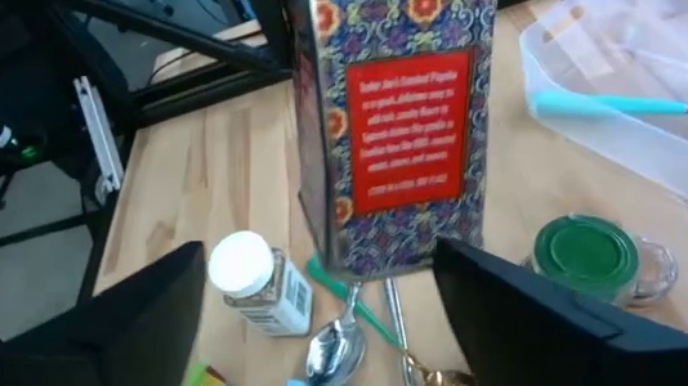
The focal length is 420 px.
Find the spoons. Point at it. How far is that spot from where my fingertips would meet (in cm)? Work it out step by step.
Where the fingertips would meet: pixel (331, 263), depth ≈ 10.9 cm
Spoons: pixel (334, 341), depth ≈ 32.0 cm
Forward = object depth - fingertip depth = 32.0 - 10.9 = 21.1 cm
Right of the fingertips ≈ 2.3 cm
Down from the fingertips ≈ 9.6 cm
Total distance = sqrt(forward^2 + right^2 + down^2) = sqrt(21.1^2 + 2.3^2 + 9.6^2) = 23.3 cm
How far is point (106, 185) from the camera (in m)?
0.556
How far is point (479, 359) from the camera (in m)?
0.096
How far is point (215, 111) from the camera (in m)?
0.579
